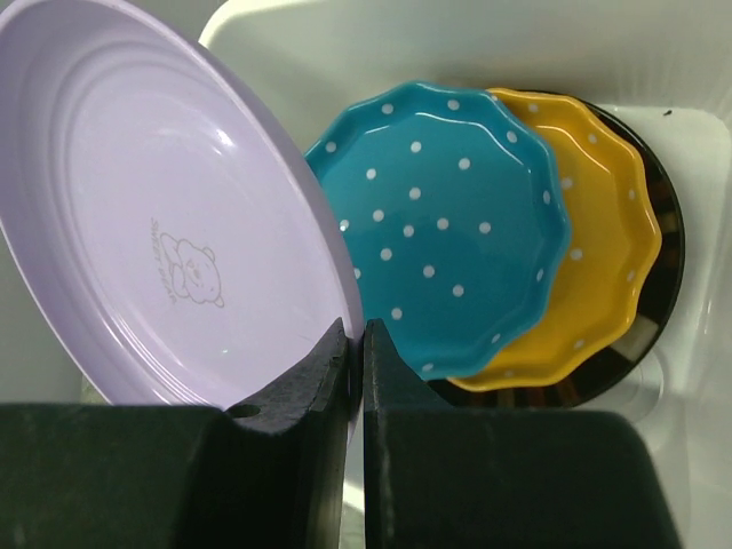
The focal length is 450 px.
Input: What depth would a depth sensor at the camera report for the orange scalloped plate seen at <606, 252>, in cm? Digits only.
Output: 26.8
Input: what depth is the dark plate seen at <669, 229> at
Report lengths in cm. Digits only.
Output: 25.7
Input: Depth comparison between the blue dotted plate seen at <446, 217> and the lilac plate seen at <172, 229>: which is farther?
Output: blue dotted plate
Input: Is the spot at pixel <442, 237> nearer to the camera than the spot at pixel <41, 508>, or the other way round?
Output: spot at pixel <41, 508>
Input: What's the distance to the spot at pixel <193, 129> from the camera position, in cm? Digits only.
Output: 15.1
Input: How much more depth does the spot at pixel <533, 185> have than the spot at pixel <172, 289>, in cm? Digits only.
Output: 7.4
